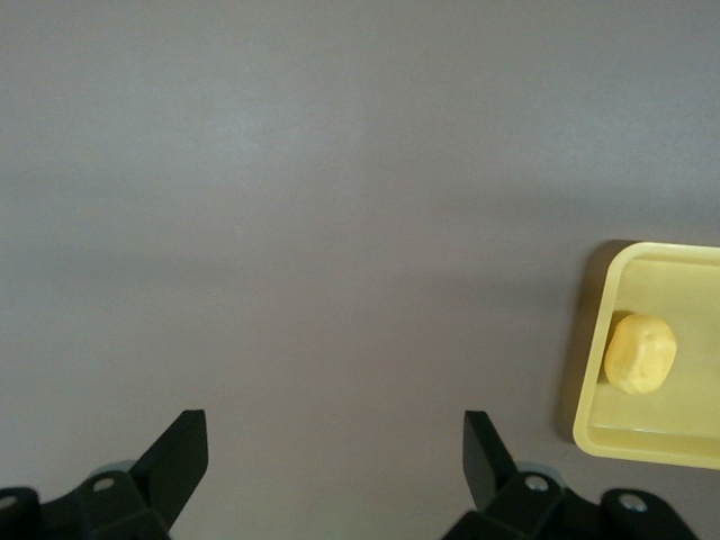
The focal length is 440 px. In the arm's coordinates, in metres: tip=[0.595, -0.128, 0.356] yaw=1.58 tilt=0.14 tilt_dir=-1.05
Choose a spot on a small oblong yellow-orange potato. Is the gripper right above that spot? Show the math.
Small oblong yellow-orange potato: pixel (644, 343)
Spot straight below the gripper: (390, 281)
Error right in the image ≈ 0.270 m
Error up in the image ≈ -0.062 m
Image right, in the arm's axes = (cos(yaw), sin(yaw)) = (cos(1.58), sin(1.58)) = (-0.009, 1.000)
Image up, in the arm's axes = (-sin(yaw), cos(yaw)) = (-1.000, -0.009)
Move = error right × image right + error up × image up = 0.270 × (-0.009, 1.000) + (-0.062) × (-1.000, -0.009) = (0.060, 0.271) m
Target = tip + move = (0.595, -0.128) + (0.060, 0.271) = (0.655, 0.143) m
Length of the move = √(0.060² + 0.271²) = 0.278 m
Lined up (within 0.02 m)? 0.278 ≥ 0.02, so no
